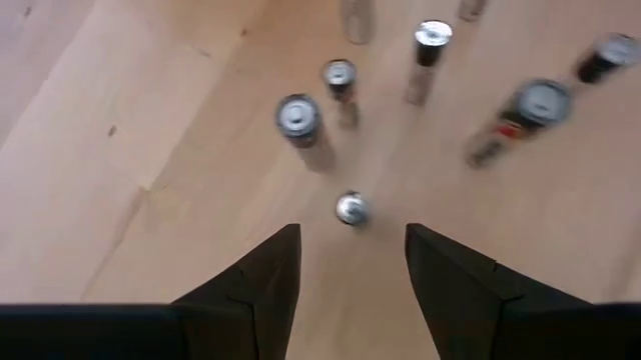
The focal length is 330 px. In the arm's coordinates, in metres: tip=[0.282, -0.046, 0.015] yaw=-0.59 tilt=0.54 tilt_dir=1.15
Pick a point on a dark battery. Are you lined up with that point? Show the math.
Dark battery: pixel (615, 53)
Spot straight below the gripper: (354, 240)
Error right in the picture ≈ 0.076 m
Error up in the picture ≈ 0.051 m
Picture right, in the arm's axes = (cos(yaw), sin(yaw)) = (cos(-0.59), sin(-0.59)) = (0.831, -0.556)
Picture up, in the arm's axes = (-sin(yaw), cos(yaw)) = (0.556, 0.831)
Move = error right × picture right + error up × picture up = 0.076 × (0.831, -0.556) + 0.051 × (0.556, 0.831) = (0.092, 0.000) m
New position = tip + move = (0.282, -0.046) + (0.092, 0.000) = (0.374, -0.046) m
Distance to move = √(0.092² + 0.000²) = 0.092 m
Lined up (within 0.02 m)? 0.092 ≥ 0.02, so no
